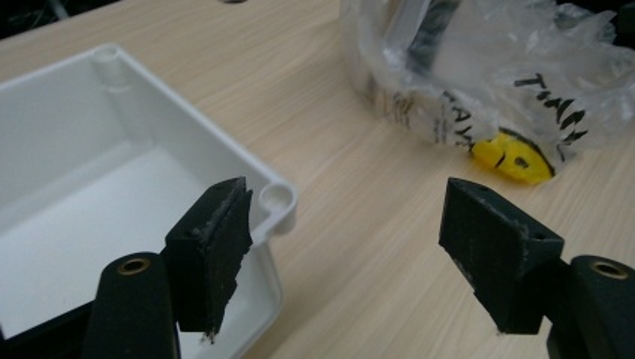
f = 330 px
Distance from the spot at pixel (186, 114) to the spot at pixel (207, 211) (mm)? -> 142mm.
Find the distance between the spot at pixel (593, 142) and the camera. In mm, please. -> 264mm.
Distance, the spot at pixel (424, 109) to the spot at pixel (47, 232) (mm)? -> 290mm.
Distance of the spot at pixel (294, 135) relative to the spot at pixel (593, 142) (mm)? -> 250mm.
